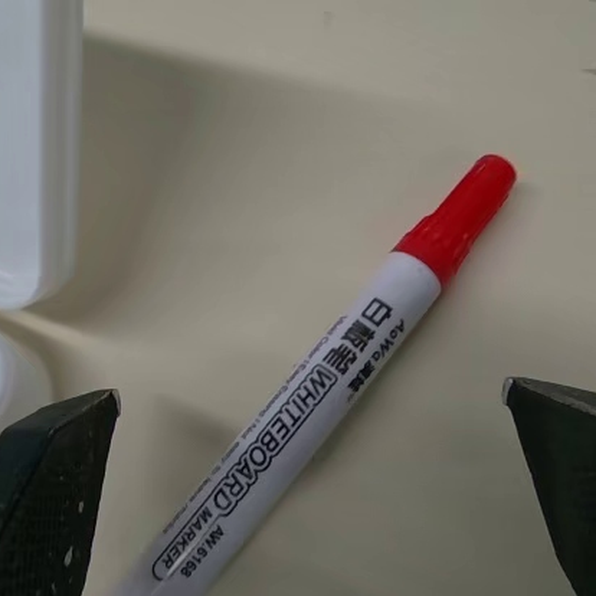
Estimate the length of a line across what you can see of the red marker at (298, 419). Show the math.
Physical size ≈ 1.4 cm
Endpoints: (272, 397), (324, 440)
Size in pixels = √((324 - 272)² + (440 - 397)²) = 67 px
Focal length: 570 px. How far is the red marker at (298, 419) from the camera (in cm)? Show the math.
Depth = focal length × physical size / size in pixels = 570 × 1.4 / 67 = 11.9 cm
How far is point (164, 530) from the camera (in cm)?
11.4
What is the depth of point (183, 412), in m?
0.129
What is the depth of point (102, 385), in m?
0.133
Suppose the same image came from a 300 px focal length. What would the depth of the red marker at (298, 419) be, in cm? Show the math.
Depth = focal length × physical size / size in pixels = 300 × 1.4 / 67 = 6.3 cm
